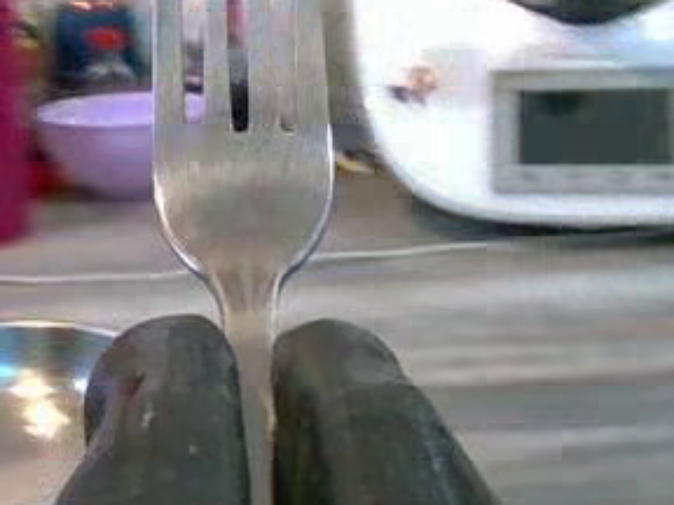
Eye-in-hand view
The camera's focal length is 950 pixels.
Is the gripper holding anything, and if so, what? Yes, it is holding a metal fork between its two dark fingers.
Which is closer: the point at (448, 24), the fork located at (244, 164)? Should be the fork located at (244, 164).
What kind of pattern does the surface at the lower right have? Blurry grey streaks, like wood grain
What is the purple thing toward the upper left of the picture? It looks like a light purple bowl.
